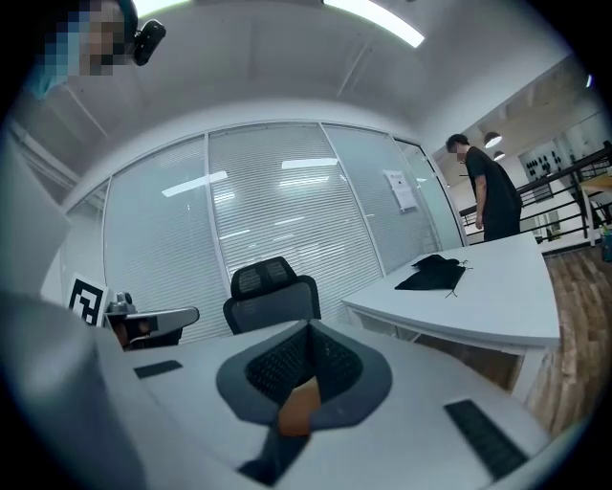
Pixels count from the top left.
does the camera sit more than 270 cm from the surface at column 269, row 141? No
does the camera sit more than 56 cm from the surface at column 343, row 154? Yes
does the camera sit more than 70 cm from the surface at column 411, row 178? Yes
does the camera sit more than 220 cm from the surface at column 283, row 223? No
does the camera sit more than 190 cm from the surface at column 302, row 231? No
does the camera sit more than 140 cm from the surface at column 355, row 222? No
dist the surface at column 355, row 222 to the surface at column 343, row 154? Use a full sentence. The 3D distance between the surface at column 355, row 222 and the surface at column 343, row 154 comes to 70.4 cm.
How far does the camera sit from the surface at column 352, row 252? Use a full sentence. The z-distance from the camera to the surface at column 352, row 252 is 103.8 cm.
